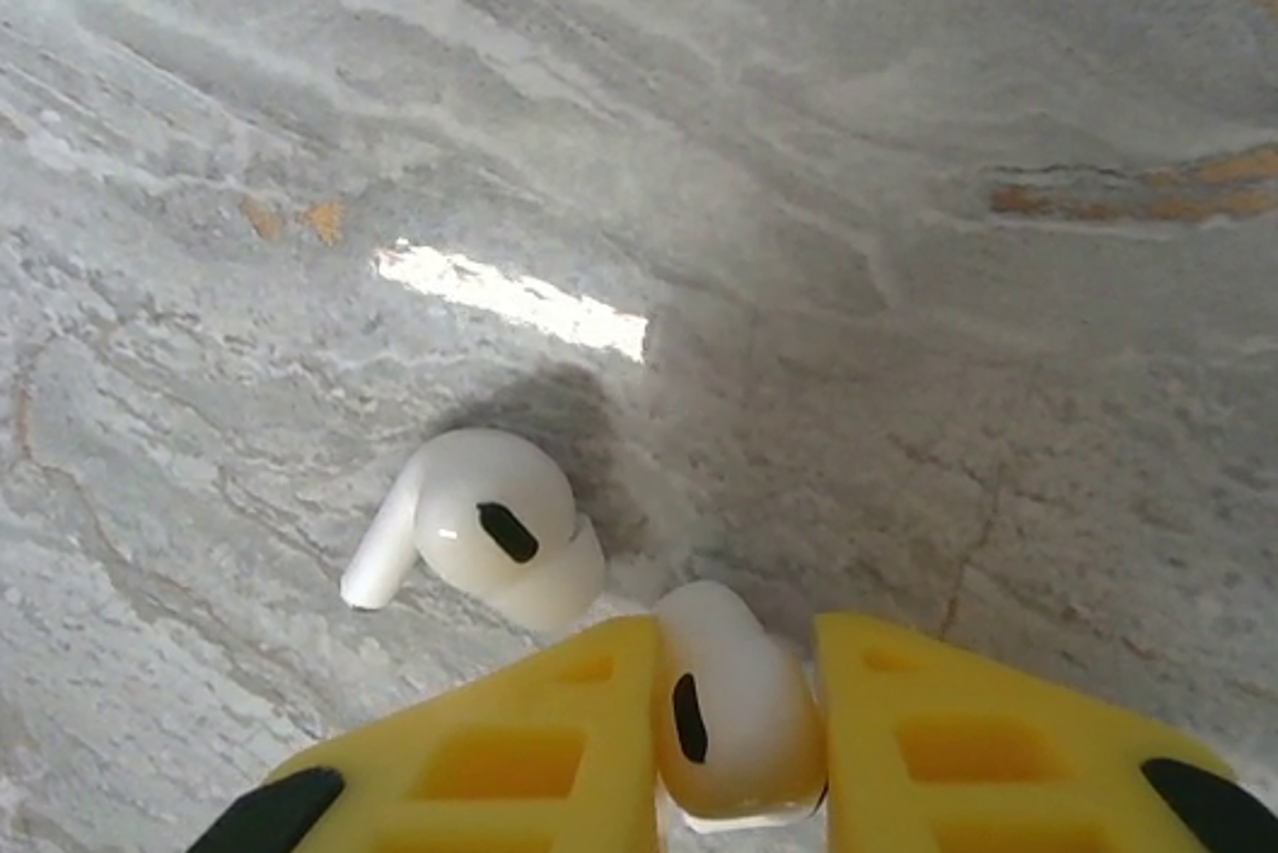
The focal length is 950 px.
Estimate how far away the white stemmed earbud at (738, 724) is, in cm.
8.6
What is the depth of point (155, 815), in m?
0.138
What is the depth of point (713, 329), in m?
0.089
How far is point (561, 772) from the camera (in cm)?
7.2
